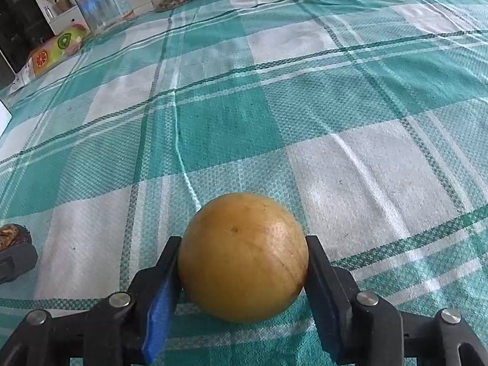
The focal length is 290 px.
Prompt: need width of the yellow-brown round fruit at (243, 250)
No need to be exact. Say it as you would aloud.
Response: four centimetres

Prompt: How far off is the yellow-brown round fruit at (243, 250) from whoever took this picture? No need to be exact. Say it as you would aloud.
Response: eight centimetres

